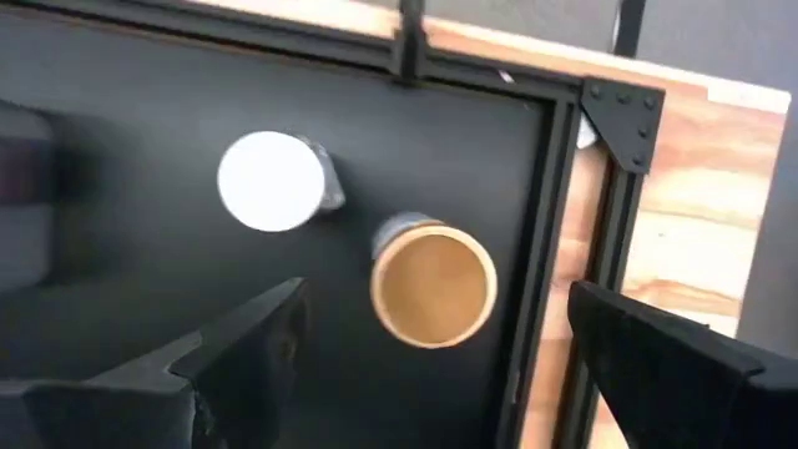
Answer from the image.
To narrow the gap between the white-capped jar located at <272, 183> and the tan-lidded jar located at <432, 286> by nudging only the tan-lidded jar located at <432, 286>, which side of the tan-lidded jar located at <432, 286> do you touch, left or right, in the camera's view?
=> Right.
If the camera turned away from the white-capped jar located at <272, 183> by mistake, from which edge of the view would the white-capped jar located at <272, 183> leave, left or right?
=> Left.
